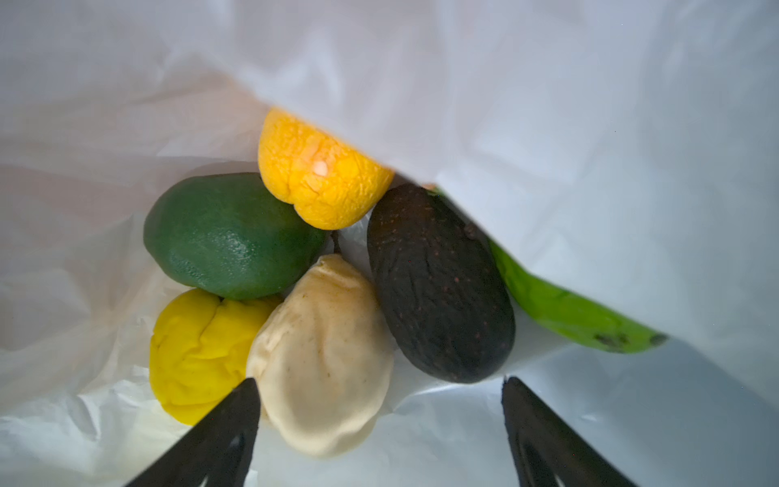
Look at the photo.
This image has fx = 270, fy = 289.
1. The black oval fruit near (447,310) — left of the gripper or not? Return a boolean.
false
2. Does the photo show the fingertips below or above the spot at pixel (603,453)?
The fingertips appear above the spot at pixel (603,453) in the photo.
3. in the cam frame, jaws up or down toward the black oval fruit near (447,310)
Up, as the camera sees it.
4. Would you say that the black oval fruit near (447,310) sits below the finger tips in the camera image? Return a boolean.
False.
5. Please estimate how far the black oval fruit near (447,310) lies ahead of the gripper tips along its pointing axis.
About 2.0 cm.
